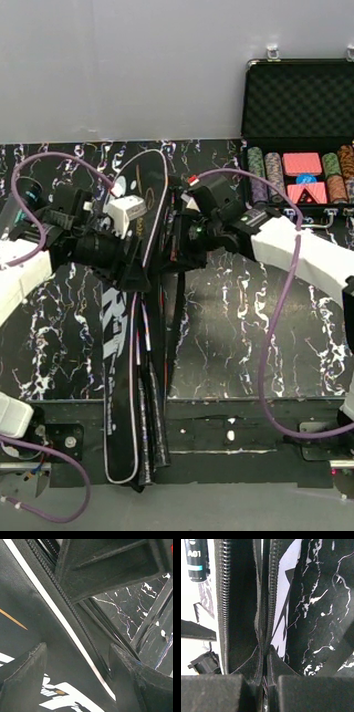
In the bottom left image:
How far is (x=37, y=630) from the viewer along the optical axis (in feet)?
0.447

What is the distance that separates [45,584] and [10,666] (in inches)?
2.01

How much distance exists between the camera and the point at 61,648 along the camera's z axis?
143mm

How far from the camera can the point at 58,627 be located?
0.128 meters

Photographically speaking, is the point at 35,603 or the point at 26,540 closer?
the point at 26,540

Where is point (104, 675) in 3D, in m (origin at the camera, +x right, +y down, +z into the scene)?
(0.014, 0.040, 0.152)

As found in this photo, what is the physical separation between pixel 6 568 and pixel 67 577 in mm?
39

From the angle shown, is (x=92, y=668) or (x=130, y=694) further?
(x=92, y=668)

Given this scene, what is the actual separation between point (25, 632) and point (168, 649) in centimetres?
38.0

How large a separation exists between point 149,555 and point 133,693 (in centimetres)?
7.7

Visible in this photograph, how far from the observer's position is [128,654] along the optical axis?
0.116m

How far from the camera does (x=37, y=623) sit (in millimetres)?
131

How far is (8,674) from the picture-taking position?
8.3 centimetres

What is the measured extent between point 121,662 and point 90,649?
0.121 feet

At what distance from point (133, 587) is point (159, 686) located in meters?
0.319

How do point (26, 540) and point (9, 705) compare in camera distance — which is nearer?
point (9, 705)

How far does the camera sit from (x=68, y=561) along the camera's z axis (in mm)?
118

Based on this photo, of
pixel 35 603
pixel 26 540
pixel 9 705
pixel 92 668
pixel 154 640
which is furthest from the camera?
pixel 154 640

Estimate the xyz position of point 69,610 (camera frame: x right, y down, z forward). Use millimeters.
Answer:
(-11, -10, 123)

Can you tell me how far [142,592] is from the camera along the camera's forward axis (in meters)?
0.378

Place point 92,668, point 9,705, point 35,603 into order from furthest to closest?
point 92,668 > point 35,603 > point 9,705

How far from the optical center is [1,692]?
0.065 metres

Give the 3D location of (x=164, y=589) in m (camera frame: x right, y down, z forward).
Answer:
(0.170, -0.079, 0.412)
